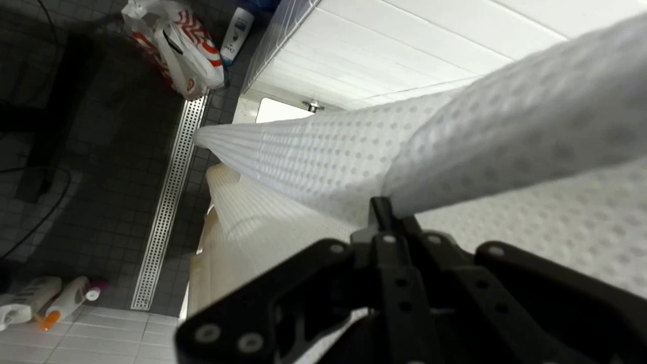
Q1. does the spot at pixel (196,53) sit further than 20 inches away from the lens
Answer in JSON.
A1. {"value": true}

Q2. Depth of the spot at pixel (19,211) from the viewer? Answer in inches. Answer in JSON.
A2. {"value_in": 50.8}

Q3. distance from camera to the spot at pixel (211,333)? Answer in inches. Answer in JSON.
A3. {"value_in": 3.3}

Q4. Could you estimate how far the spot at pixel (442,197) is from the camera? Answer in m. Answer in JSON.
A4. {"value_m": 0.145}

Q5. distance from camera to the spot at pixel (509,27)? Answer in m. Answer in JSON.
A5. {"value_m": 0.332}

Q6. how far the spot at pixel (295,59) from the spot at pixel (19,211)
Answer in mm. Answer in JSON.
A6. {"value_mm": 1238}

